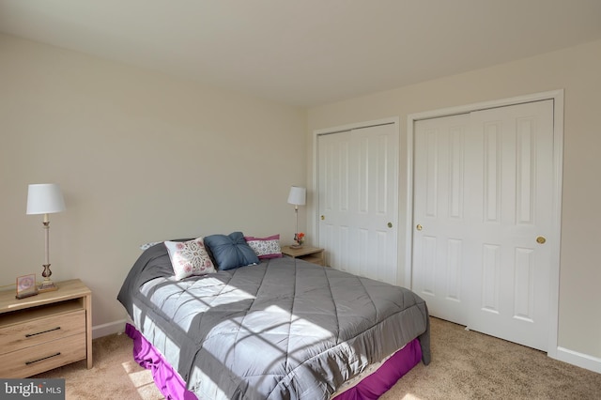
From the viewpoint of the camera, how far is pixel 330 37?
2.26m

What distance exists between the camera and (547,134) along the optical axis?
2547 mm

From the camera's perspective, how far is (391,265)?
357cm

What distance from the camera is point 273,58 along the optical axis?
265 centimetres

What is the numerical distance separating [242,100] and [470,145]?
252cm

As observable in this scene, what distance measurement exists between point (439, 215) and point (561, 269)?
1063 mm

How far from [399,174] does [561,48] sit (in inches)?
65.4

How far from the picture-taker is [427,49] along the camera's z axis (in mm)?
2451

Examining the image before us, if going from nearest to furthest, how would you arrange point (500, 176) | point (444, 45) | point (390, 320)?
point (390, 320)
point (444, 45)
point (500, 176)

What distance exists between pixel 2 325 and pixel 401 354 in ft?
8.69

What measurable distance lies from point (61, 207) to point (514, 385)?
11.3 ft

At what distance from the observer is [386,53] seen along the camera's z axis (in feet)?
8.36

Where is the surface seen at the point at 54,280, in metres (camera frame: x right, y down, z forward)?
(-2.00, 0.65, 2.50)

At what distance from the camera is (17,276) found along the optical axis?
235 cm

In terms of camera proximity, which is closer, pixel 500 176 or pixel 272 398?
pixel 272 398

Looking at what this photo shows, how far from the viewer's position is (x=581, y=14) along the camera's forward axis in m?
1.94

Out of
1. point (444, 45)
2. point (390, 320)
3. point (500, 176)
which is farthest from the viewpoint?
point (500, 176)

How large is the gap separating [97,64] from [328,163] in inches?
108

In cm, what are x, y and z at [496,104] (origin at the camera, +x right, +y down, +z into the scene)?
(176, -86, 277)

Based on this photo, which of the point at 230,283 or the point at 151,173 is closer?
the point at 230,283

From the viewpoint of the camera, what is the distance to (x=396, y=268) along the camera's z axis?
352cm

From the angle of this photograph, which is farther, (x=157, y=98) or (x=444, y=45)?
(x=157, y=98)

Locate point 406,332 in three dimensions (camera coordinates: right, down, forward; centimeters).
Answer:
(71, 90, 207)
